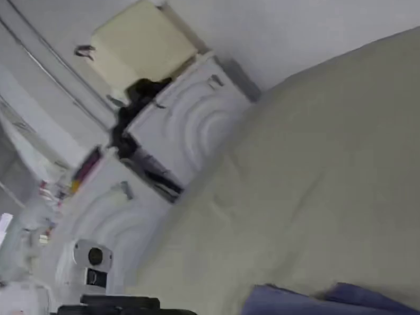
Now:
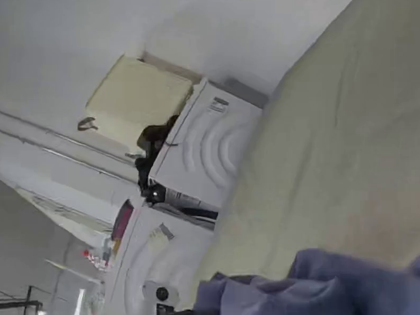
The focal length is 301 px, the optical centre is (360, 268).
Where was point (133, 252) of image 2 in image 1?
[90, 200]
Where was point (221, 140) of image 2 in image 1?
[205, 119]
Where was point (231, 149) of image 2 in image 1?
[211, 131]
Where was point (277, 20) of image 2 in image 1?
[301, 24]
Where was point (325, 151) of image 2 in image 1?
[338, 189]
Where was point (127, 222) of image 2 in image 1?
[92, 167]
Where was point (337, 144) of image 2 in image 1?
[353, 189]
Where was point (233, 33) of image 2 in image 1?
[254, 19]
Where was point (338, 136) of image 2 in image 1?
[355, 182]
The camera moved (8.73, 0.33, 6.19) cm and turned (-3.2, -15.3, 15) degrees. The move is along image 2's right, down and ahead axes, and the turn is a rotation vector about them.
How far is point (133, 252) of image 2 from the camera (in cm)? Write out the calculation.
Same point in image 1: (90, 200)
Lens distortion: too large to triangulate
Depth by eye: about 93.8 cm
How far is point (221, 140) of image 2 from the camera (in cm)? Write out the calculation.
Same point in image 1: (205, 119)
Lens distortion: too large to triangulate
Depth by eye: about 114.6 cm
